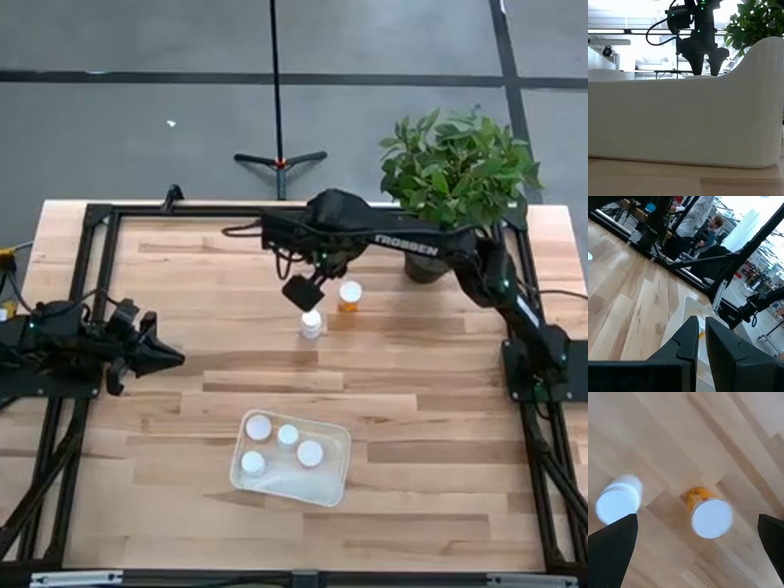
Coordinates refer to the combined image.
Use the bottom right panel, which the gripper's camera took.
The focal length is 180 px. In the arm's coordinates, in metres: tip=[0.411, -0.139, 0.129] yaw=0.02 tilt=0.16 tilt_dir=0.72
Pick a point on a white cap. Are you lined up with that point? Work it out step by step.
White cap: pixel (710, 516)
Going straight down, the gripper lands at: (678, 479)
Error right in the image ≈ 0.026 m
Error up in the image ≈ -0.027 m
Image right, in the arm's axes = (cos(yaw), sin(yaw)) = (cos(0.02), sin(0.02)) = (1.000, 0.020)
Image up, in the arm's axes = (-sin(yaw), cos(yaw)) = (-0.020, 1.000)
Move = error right × image right + error up × image up = 0.026 × (1.000, 0.020) + (-0.027) × (-0.020, 1.000) = (0.027, -0.026) m
Target = tip + move = (0.411, -0.139) + (0.027, -0.026) = (0.438, -0.165) m
Distance to move = √(0.027² + (-0.026)²) = 0.037 m
Lined up (within 0.02 m)? 0.037 ≥ 0.02, so no
